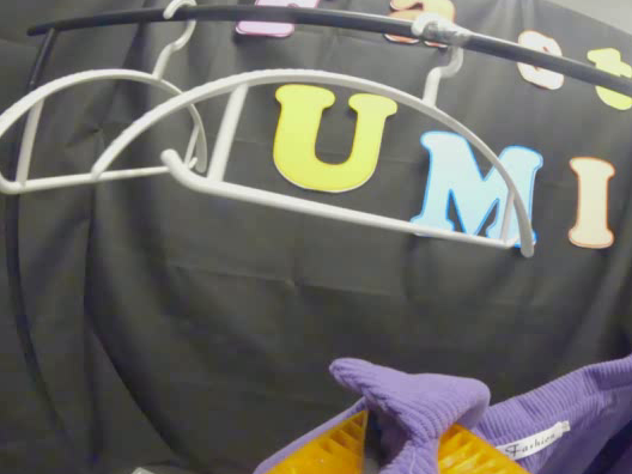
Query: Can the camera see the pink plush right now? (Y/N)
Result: N.
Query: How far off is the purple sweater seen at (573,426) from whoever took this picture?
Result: About 5.2 in.
